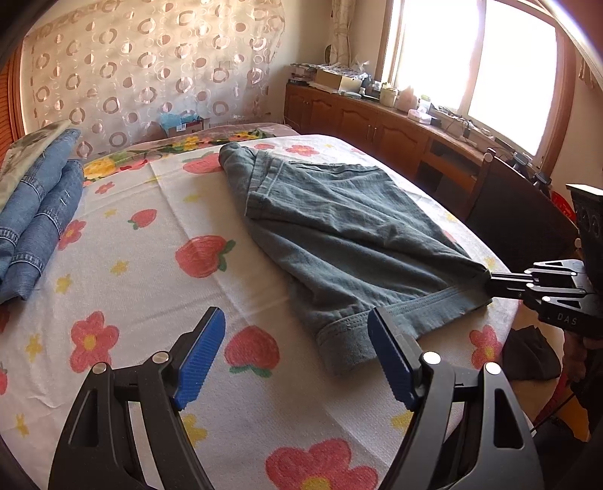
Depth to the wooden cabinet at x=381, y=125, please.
124.4 cm
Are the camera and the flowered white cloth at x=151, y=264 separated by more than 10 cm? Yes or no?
yes
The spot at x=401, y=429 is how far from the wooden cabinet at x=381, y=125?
154.5 cm
